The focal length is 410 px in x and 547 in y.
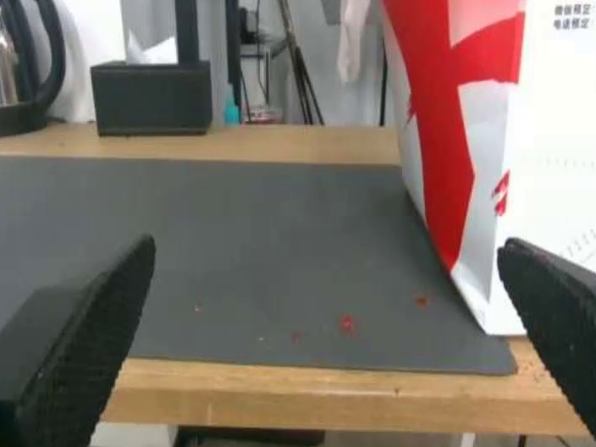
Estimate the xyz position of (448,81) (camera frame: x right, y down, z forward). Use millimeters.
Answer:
(97, -68, 267)

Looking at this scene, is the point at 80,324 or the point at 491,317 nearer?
the point at 80,324

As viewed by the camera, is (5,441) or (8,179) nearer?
(5,441)

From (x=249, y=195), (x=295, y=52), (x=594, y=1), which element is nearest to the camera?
(x=594, y=1)

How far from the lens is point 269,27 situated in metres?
2.620

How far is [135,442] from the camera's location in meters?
1.215

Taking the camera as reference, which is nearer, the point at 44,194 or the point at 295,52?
the point at 44,194

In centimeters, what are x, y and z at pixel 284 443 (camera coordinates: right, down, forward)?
(-4.4, 53.2, 129.6)

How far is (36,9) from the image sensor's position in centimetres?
78.1

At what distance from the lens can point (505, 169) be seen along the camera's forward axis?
0.239 metres

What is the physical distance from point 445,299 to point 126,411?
0.218m

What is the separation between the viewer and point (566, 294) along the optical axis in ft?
0.306

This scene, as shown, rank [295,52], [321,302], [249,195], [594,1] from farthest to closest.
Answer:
[295,52] > [249,195] > [321,302] > [594,1]

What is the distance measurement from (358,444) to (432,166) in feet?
3.854

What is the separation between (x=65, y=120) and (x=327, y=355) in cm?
84.0

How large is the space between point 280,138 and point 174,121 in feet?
0.655

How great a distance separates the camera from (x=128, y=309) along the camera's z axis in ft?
0.343

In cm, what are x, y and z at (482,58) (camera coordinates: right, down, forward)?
(10.9, -7.3, 24.5)

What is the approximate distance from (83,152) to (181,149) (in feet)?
0.513

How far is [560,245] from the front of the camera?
0.239 m

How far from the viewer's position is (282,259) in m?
0.350

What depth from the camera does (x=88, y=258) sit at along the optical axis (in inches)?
14.37

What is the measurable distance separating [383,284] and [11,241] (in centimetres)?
35.4
